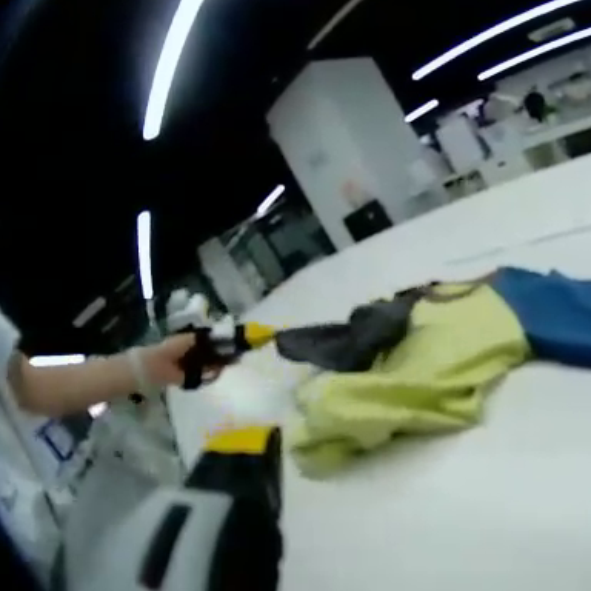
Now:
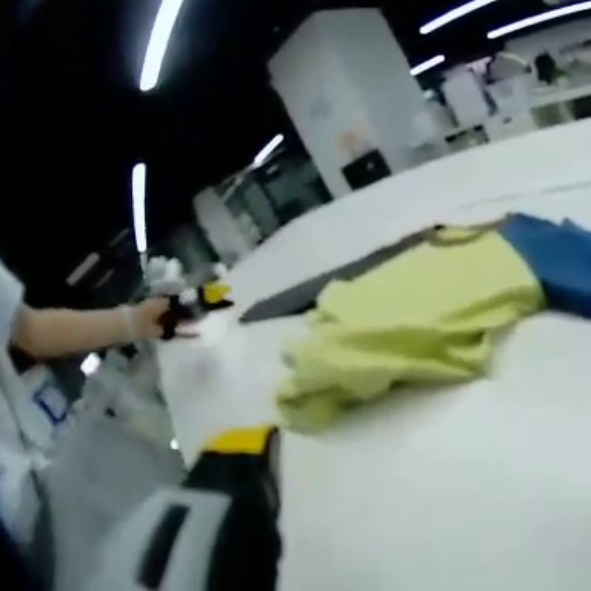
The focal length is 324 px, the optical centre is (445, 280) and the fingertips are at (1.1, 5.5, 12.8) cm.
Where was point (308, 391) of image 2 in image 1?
[317, 439]
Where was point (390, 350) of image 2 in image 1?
[392, 400]
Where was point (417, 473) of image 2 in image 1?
[418, 512]
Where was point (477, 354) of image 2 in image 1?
[471, 405]
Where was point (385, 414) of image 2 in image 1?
[388, 462]
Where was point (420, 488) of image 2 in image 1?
[420, 526]
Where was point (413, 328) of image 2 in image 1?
[411, 384]
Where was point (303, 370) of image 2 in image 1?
[313, 418]
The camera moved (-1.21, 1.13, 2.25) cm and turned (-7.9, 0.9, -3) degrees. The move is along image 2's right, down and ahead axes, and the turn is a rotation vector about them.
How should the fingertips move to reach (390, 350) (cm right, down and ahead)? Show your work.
Match in image 1: (392, 400)
Lens distortion: small
With the camera's turn undone = (392, 400) rotated by (7.9, -0.9, 3) degrees = (384, 349)
Shift in x = 384 - 390 = -6 px, too small to triangulate
Depth: about 24.0 cm
Right of the camera: about -4.2 cm
Down from the camera: about 5.3 cm
Offset = (right, down, depth) - fingertips = (-4.2, 5.3, 24.0) - (1.1, 5.5, 12.8) = (-5.3, -0.2, 11.2) cm
Is that point where the fingertips would close? no
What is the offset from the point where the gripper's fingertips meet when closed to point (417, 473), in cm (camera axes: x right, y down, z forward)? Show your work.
Match in image 1: (418, 512)
Lens distortion: too large to triangulate
Depth: about 17.3 cm
Right of the camera: about -1.7 cm
Down from the camera: about 11.8 cm
Offset = (right, down, depth) - fingertips = (-1.7, 11.8, 17.3) - (1.1, 5.5, 12.8) = (-2.8, 6.3, 4.5) cm
Is that point where the fingertips would close? no
